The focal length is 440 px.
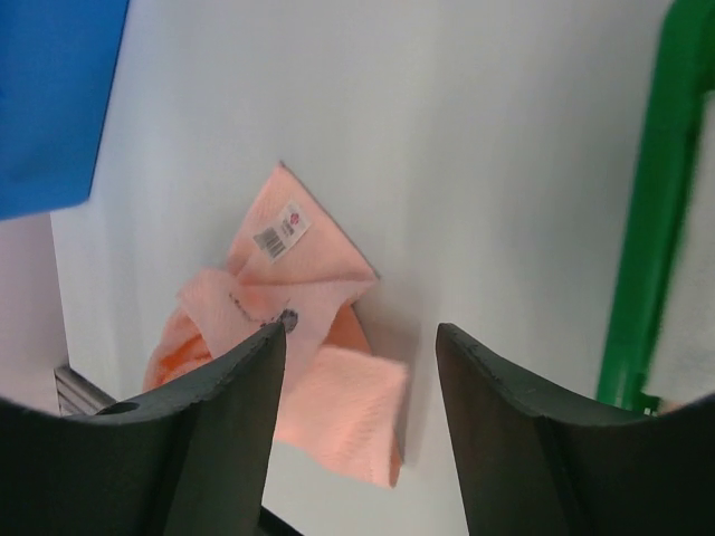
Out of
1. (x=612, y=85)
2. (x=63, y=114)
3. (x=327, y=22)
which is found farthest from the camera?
(x=63, y=114)

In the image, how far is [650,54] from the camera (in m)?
0.199

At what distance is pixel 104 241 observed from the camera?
569 millimetres

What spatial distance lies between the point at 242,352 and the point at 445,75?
0.216 m

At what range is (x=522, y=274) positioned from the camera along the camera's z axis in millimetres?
252

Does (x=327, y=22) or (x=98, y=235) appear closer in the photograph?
(x=327, y=22)

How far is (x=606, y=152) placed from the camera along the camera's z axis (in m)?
0.217

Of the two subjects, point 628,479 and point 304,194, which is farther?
point 304,194

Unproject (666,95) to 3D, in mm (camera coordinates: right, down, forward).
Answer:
(104, -59, 147)

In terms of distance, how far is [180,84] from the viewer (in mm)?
416

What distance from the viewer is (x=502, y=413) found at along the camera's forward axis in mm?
84

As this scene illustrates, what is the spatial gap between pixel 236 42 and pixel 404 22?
0.530ft

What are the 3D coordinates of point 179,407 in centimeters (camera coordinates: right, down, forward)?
(-3.0, 2.3, 7.4)

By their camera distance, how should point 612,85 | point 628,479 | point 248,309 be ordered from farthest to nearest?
1. point 248,309
2. point 612,85
3. point 628,479

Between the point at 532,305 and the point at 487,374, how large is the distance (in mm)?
171

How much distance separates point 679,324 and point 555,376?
3.78 inches

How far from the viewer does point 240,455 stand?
100 mm

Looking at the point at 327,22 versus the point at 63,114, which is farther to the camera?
the point at 63,114

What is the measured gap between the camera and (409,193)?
0.287 m

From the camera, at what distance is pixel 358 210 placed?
1.031 ft

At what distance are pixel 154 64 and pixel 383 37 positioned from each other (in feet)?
0.899

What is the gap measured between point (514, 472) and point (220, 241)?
0.380 m

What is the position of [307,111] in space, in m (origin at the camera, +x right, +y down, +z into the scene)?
(-0.037, -0.118, 0.327)
